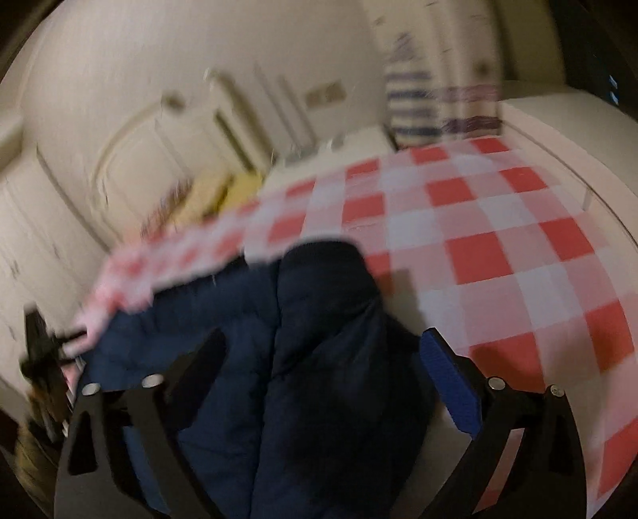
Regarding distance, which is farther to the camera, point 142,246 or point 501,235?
point 142,246

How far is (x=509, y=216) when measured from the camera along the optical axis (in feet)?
0.671

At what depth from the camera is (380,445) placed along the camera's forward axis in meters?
0.110

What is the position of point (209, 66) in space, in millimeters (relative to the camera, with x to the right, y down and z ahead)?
(-491, -875, 749)

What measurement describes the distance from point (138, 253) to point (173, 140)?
780 mm

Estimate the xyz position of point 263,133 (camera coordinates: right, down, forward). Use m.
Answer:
(-0.258, -0.605, 1.009)

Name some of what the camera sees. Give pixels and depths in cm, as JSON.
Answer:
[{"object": "checked cover", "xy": [498, 248], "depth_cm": 19.0}, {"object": "nightstand", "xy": [351, 147], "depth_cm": 84.1}]

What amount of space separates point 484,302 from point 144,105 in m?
1.445

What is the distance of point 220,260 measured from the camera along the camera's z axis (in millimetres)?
390

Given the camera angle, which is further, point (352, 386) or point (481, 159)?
point (481, 159)

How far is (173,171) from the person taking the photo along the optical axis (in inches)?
43.80

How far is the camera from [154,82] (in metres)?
0.759

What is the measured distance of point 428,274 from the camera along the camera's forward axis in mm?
210

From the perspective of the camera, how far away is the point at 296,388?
0.139m

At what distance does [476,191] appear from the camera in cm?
24.8

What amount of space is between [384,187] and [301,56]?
2.821 feet

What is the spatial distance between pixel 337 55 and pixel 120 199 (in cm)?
156.6

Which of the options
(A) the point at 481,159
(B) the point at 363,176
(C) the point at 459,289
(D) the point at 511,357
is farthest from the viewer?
(B) the point at 363,176
